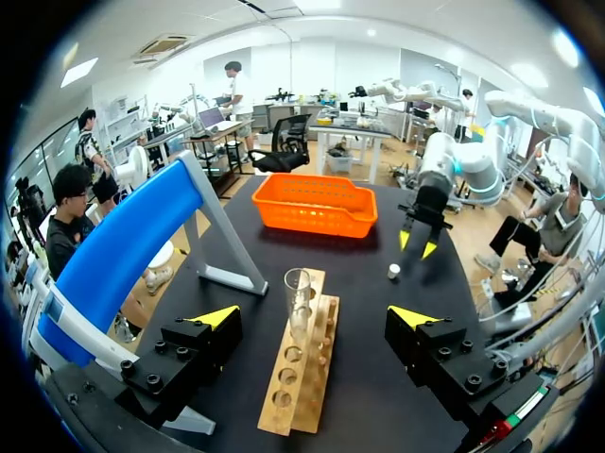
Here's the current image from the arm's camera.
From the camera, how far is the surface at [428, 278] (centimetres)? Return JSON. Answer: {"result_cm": 39.1}
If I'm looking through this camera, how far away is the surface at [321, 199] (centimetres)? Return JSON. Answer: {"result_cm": 57.1}
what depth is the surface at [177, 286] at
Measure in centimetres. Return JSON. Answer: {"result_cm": 36.4}
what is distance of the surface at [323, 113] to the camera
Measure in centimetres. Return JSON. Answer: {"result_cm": 201.7}
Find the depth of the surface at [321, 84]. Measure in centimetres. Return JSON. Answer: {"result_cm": 379.6}
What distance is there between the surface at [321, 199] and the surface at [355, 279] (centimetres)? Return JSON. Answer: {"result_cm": 26.9}
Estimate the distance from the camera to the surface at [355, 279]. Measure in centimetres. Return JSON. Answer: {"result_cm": 39.6}
